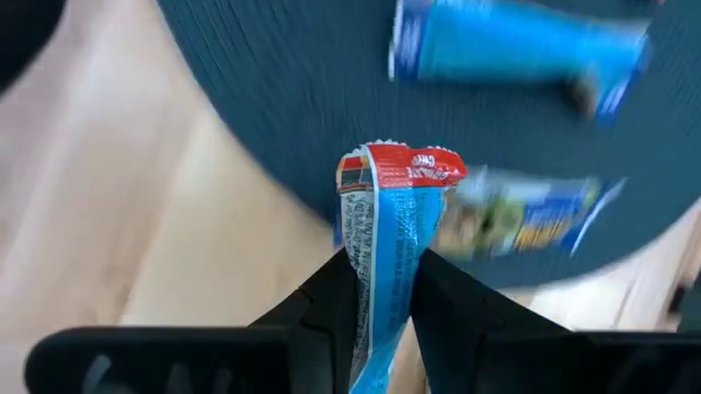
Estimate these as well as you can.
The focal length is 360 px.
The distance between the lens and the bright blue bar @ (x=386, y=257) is 0.085 meters.
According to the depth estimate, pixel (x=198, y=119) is 0.148 meters from the camera.
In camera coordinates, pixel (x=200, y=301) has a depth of 0.158 meters.
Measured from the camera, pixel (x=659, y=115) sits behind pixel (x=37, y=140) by 0.095 meters.
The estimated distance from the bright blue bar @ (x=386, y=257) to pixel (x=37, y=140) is 0.141 meters.
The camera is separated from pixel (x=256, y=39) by 0.149 meters.
